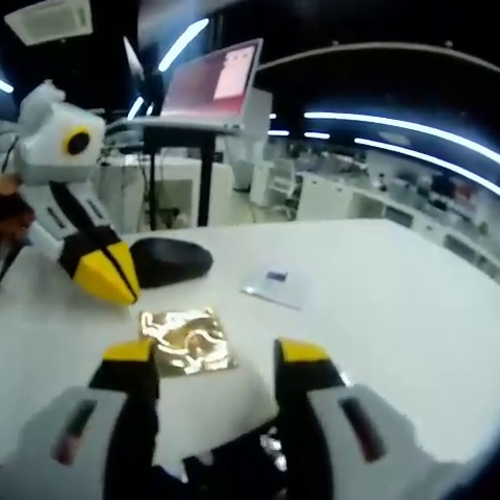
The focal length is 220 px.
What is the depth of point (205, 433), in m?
0.089
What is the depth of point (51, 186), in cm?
14.7
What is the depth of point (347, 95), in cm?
292.5
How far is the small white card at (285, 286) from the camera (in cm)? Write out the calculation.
Real size ≈ 6.5 cm
Edges: (251, 276), (305, 293)
Size in the image = √((305 − 251)² + (293 − 276)²) = 57 px
Depth = focal length × real size / size in the image = 220 × 6.5 / 57 = 25.1 cm
